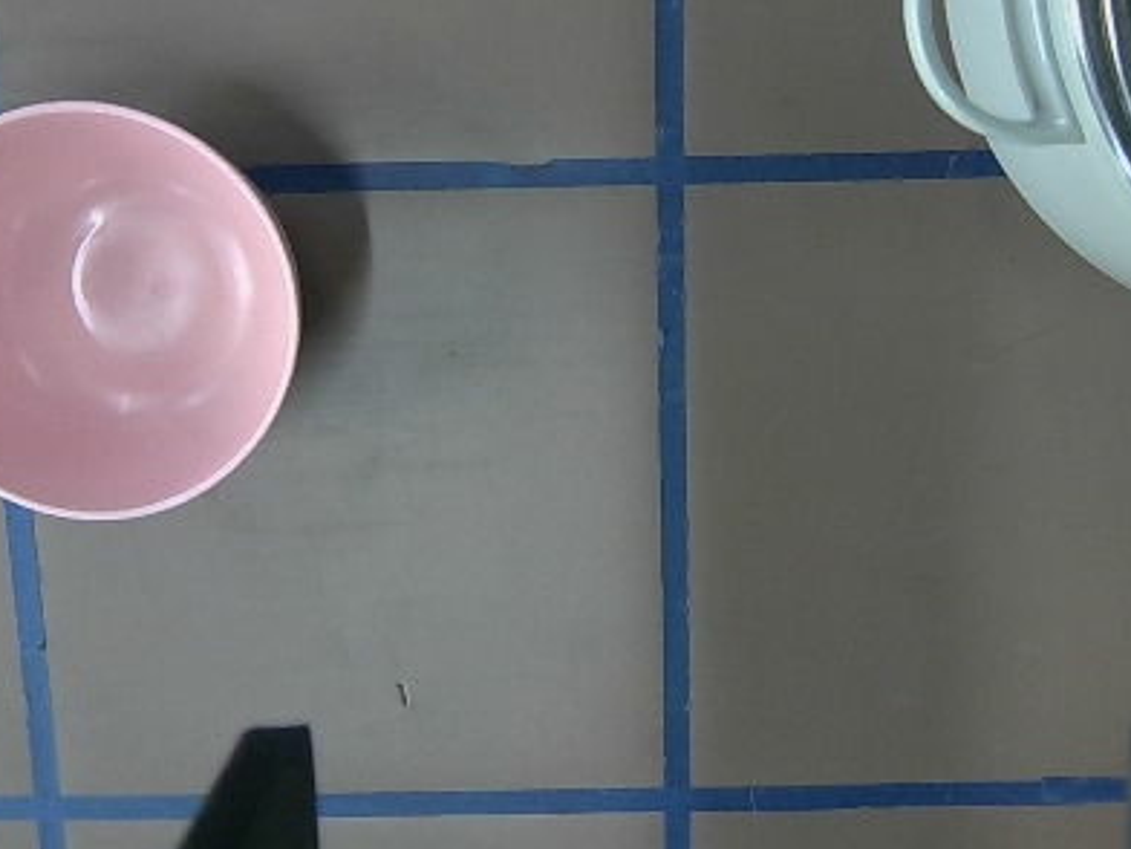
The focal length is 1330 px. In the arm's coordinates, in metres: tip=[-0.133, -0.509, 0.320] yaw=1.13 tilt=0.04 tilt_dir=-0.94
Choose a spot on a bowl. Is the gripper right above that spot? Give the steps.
Bowl: pixel (87, 278)
Where the gripper would land: (664, 309)
Gap right in the image ≈ -0.202 m
Gap up in the image ≈ 0.014 m
Image right, in the arm's axes = (cos(yaw), sin(yaw)) = (cos(1.13), sin(1.13)) = (0.427, 0.904)
Image up, in the arm's axes = (-sin(yaw), cos(yaw)) = (-0.904, 0.427)
Move = gap right × image right + gap up × image up = -0.202 × (0.427, 0.904) + 0.014 × (-0.904, 0.427) = (-0.099, -0.177) m
Goal = tip + move = (-0.133, -0.509) + (-0.099, -0.177) = (-0.232, -0.686) m
Length of the move = √((-0.099)² + (-0.177)²) = 0.203 m
Lined up (within 0.02 m)? 0.203 ≥ 0.02, so no
